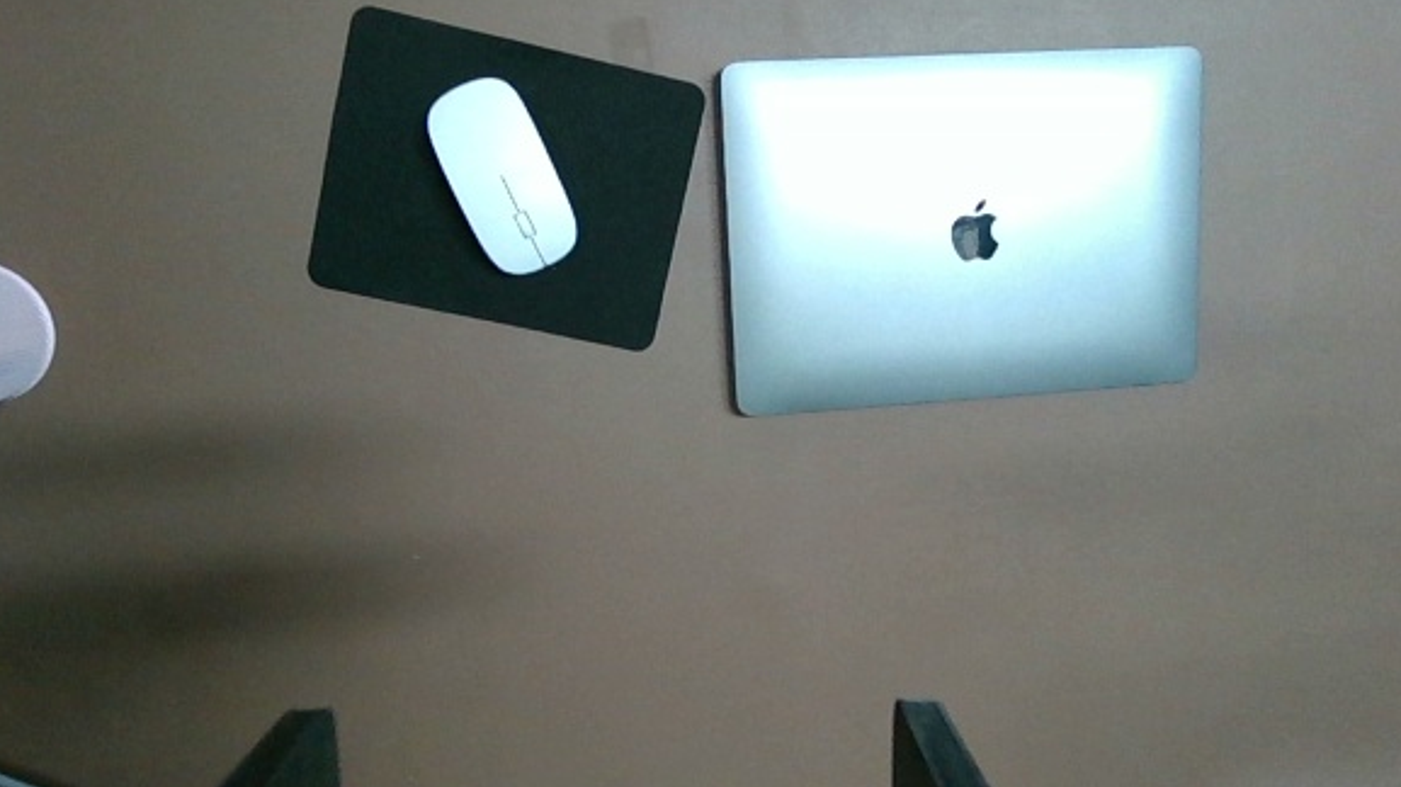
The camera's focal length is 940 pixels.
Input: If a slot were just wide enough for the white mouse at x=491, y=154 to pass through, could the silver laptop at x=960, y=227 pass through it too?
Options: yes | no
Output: no
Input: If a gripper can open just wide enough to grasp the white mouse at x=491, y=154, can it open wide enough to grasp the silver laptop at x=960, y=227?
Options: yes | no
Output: no
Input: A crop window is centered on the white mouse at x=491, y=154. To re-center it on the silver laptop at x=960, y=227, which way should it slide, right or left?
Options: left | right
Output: right
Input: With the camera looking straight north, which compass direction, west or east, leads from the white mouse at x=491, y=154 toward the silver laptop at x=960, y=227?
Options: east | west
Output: east
